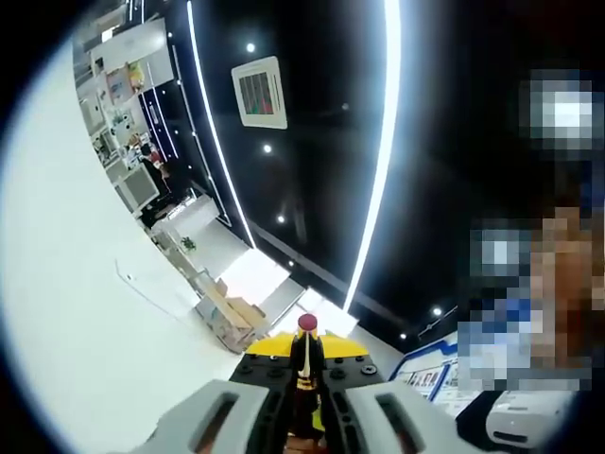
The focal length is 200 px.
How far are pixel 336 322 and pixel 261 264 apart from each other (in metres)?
2.705

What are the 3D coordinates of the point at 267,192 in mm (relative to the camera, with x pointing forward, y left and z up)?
(3799, 755, 937)

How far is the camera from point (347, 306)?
4403mm

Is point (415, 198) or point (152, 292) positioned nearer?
point (152, 292)

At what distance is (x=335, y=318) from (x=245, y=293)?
2495 mm

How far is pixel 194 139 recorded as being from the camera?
163.79 inches

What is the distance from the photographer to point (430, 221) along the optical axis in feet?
6.810

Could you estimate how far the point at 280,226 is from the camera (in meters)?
4.284

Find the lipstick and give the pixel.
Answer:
[305, 371]

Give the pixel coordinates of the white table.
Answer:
(66, 313)

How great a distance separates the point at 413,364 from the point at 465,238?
2.772m

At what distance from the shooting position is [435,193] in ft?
5.992

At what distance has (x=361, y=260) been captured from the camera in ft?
9.513

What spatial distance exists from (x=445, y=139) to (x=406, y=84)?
64.7 centimetres

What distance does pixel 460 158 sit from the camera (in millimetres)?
1389

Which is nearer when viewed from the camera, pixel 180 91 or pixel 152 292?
pixel 152 292

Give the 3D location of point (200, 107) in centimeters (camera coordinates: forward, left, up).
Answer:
(317.7, 227.4, 288.9)

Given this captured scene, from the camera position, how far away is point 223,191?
494.3 cm

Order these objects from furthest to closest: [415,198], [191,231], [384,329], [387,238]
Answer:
[191,231] → [384,329] → [387,238] → [415,198]
